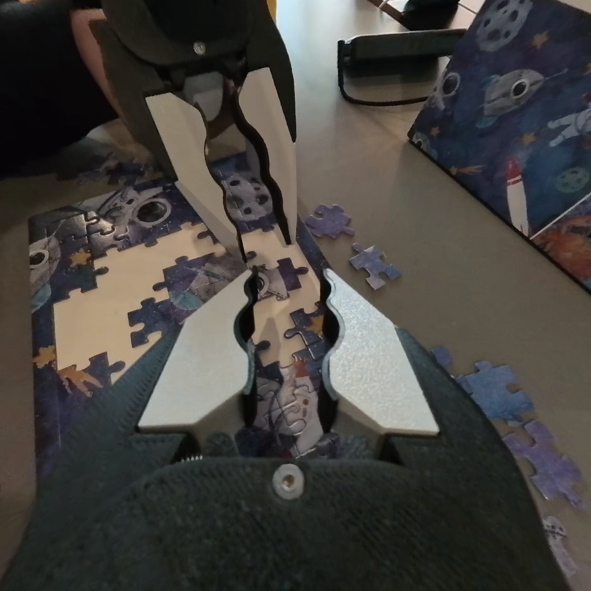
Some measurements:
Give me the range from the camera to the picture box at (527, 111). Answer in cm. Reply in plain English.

The picture box at (527, 111) lies at roughly 19.9cm from the camera.

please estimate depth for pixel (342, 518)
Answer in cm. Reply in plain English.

Relative to the camera, pixel (342, 518) sits at a depth of 4.6cm.

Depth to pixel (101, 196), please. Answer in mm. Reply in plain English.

Pixel (101, 196) is at a depth of 244mm.

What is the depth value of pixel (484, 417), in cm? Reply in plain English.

Seen from the camera, pixel (484, 417) lies at a depth of 6.6cm.

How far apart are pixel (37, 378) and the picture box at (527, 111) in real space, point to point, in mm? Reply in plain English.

The straight-line distance between pixel (37, 378) and the picture box at (527, 111) is 385mm.

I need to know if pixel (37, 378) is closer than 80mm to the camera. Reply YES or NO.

NO

